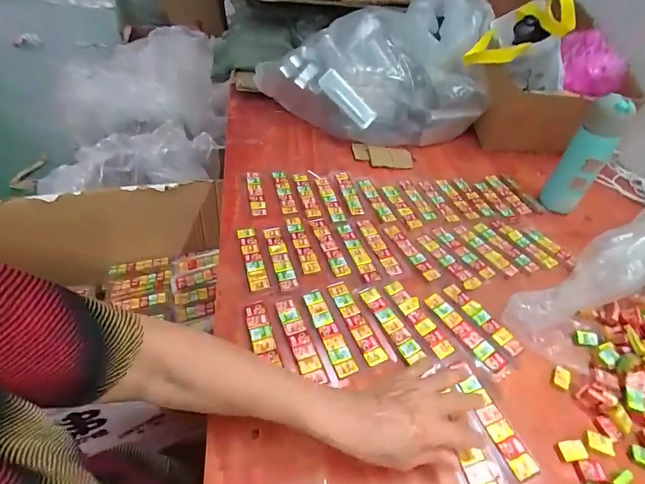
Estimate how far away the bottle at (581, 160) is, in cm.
64.5
